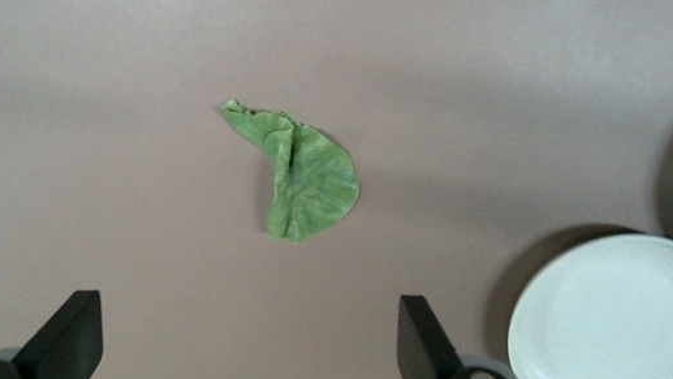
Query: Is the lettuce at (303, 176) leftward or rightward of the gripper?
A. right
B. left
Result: A
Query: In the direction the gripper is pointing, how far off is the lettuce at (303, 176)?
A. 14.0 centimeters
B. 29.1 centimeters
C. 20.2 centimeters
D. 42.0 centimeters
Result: B
